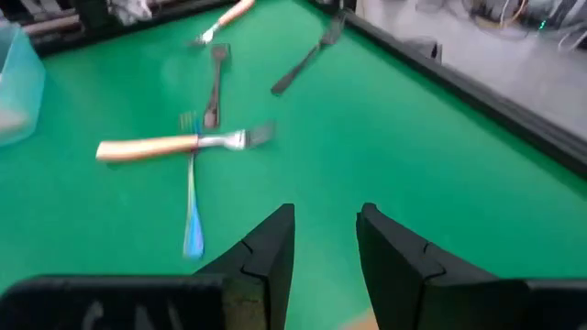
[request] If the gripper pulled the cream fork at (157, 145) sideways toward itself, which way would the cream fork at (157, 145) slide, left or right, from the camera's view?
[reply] right
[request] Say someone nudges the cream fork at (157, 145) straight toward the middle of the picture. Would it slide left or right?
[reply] right
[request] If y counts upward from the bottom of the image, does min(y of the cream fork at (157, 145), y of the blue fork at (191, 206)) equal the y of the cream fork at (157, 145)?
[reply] no
